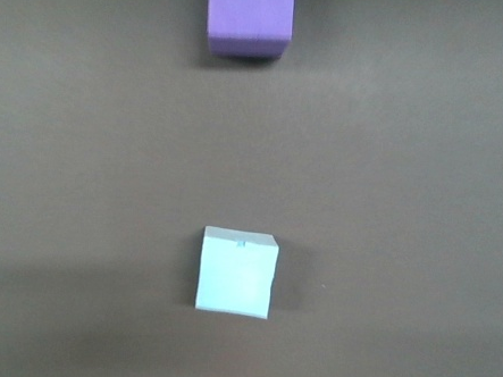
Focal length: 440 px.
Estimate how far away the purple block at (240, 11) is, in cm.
32.0
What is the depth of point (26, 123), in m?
0.39
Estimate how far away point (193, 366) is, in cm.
42.7
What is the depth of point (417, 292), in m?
0.41
